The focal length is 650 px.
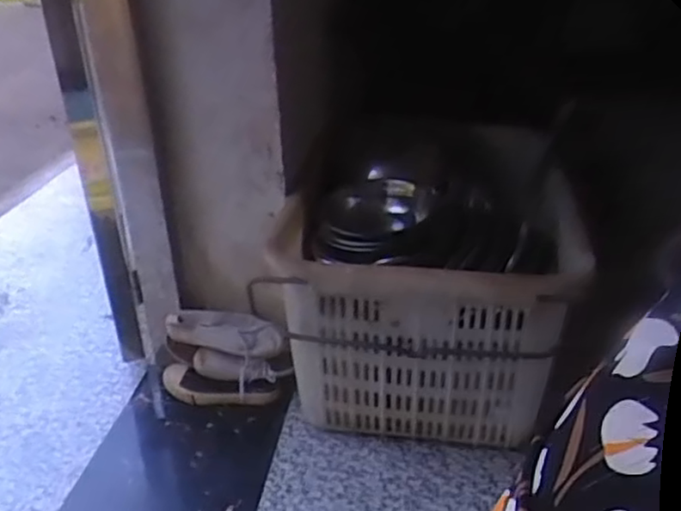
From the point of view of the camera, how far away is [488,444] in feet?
3.644

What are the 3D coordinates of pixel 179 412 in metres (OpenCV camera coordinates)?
(-0.302, 0.294, 1.224)

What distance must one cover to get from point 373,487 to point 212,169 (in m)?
0.650

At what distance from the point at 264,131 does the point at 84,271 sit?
0.878 m

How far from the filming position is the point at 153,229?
1201mm

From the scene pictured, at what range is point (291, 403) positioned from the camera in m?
1.227

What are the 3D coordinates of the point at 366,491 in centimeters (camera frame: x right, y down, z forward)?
(4.2, 38.0, 105.3)

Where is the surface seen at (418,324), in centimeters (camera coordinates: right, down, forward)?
(11.7, 10.4, 98.5)

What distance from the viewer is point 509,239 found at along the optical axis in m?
1.200

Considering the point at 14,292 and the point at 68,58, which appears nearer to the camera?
the point at 68,58

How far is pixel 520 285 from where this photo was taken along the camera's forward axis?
91.3 centimetres

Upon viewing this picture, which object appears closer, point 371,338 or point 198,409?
point 371,338

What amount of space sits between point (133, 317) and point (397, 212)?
1.873 ft

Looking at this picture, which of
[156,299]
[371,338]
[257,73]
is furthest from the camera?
[156,299]

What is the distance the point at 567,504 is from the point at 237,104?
1.074m

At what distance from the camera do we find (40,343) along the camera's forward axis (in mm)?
1512

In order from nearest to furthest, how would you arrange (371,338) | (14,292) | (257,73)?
(371,338)
(257,73)
(14,292)

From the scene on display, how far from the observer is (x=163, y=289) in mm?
1247

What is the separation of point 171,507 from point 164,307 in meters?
0.393

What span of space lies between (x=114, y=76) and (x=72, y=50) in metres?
0.136

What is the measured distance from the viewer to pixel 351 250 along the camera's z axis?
1.079m

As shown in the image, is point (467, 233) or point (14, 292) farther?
point (14, 292)

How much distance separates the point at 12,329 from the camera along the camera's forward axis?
157.5 centimetres
